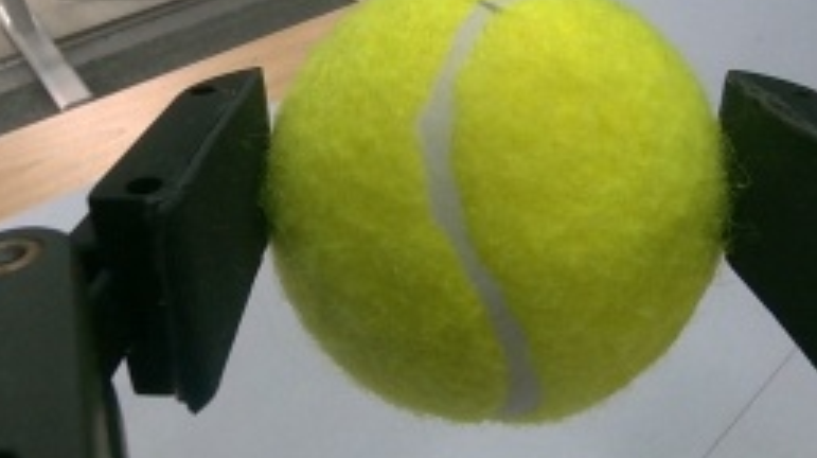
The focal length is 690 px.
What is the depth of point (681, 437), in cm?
27.0
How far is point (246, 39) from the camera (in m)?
1.71
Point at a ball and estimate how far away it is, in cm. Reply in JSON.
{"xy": [497, 186], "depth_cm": 8.5}
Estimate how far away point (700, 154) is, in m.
0.10
